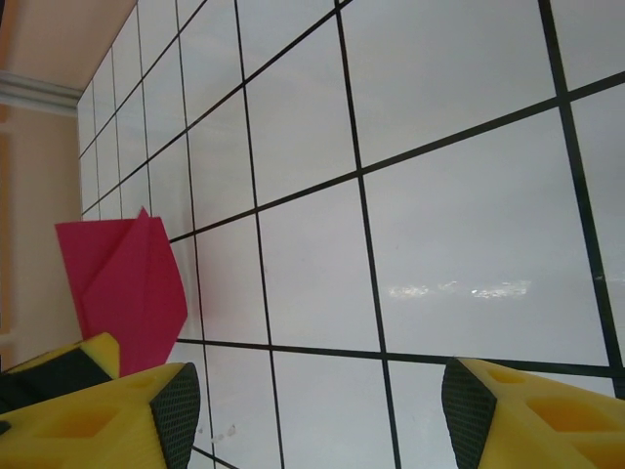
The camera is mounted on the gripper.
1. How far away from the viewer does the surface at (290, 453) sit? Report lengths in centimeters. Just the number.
26.1
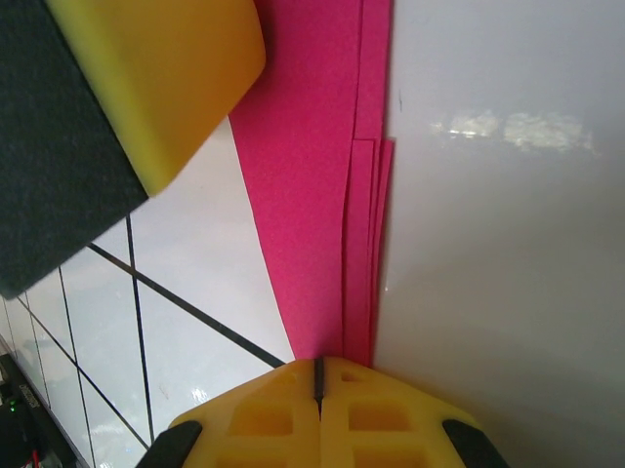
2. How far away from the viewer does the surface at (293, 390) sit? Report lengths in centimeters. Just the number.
7.4
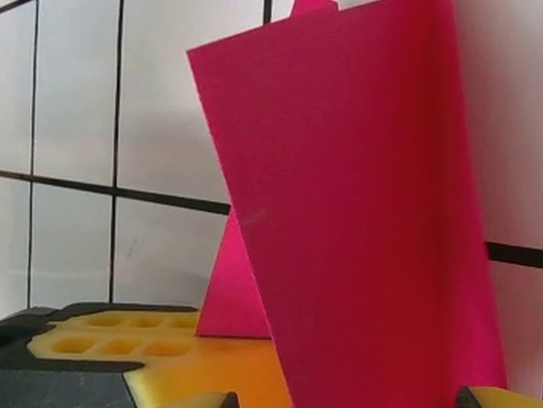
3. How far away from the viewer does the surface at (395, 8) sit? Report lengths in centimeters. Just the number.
11.6
